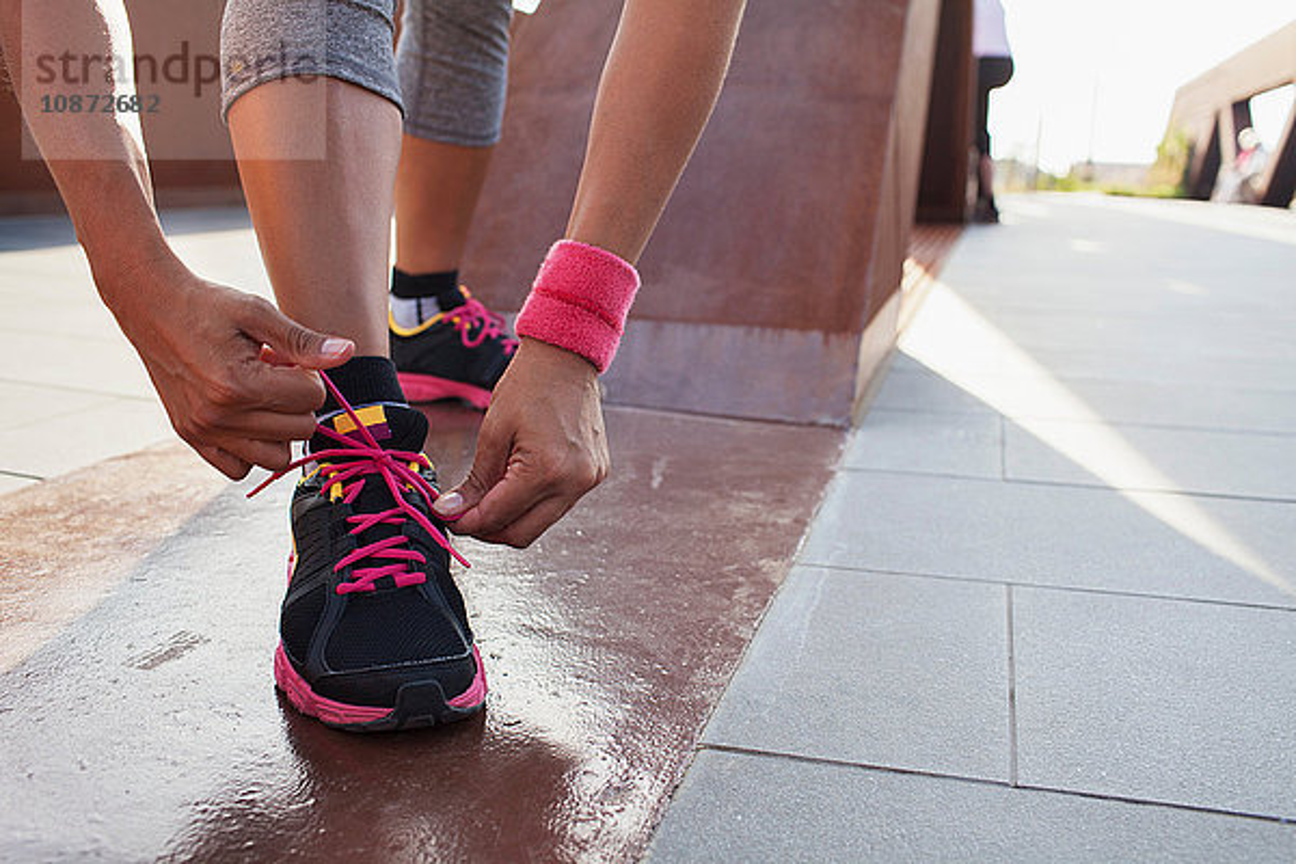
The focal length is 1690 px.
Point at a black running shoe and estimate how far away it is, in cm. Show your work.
Pixel: (372, 582)
Endpoints: (325, 379), (389, 729)
Size in the image = √((389 − 325)² + (729 − 379)²) = 356 px
Physical size ≈ 18.5 cm
Distance = focal length × physical size / size in the image = 1690 × 18.5 / 356 = 87.8 cm
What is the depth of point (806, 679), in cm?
92.5
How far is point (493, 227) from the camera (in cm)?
175.4
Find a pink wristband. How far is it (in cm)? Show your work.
Pixel: (579, 301)
Endpoints: (567, 348), (597, 247)
Size in the image = √((597 − 567)² + (348 − 247)²) = 105 px
Physical size ≈ 5.4 cm
Distance = focal length × physical size / size in the image = 1690 × 5.4 / 105 = 86.9 cm
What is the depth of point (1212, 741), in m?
0.87
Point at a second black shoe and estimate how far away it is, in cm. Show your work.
Pixel: (452, 353)
Endpoints: (396, 368), (515, 340)
Size in the image = √((515 − 396)² + (368 − 340)²) = 122 px
Physical size ≈ 10.7 cm
Distance = focal length × physical size / size in the image = 1690 × 10.7 / 122 = 148.2 cm
